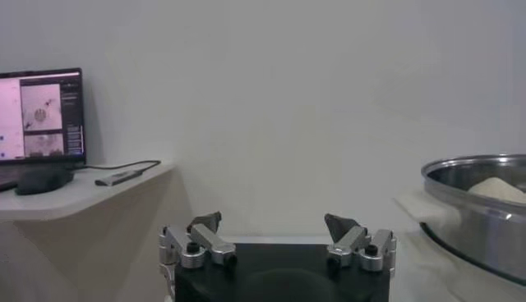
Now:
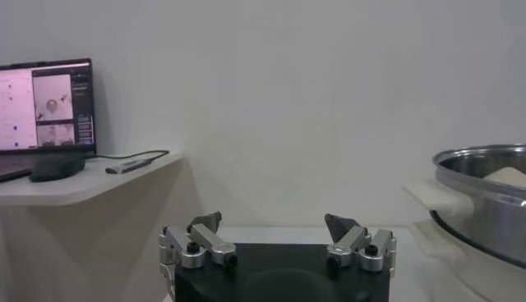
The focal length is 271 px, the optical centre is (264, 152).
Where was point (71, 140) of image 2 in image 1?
[60, 150]
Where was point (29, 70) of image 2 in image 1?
[17, 80]
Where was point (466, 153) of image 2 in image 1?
[453, 163]
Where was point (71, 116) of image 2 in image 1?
[60, 126]
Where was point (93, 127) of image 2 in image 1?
[83, 137]
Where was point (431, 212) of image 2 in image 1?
[421, 223]
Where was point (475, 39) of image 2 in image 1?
[460, 52]
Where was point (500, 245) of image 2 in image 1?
[486, 257]
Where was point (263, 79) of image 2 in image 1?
[255, 89]
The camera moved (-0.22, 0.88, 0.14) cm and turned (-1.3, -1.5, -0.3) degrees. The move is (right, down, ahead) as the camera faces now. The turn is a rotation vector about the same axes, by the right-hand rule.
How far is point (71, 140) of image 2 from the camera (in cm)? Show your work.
Match in image 1: (60, 150)
Lens distortion: small
Corrected for the turn = (60, 150) rotated by (1.3, 1.5, 0.3) degrees = (71, 143)
Disparity in y = 143 − 140 = 3 px, too small to triangulate
Depth by eye ≈ 70.8 cm
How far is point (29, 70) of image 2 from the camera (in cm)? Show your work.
Match in image 1: (17, 80)
Lens distortion: small
Corrected for the turn = (17, 80) rotated by (1.3, 1.5, 0.3) degrees = (29, 74)
Disparity in y = 74 − 70 = 4 px, too small to triangulate
Depth by eye ≈ 72.1 cm
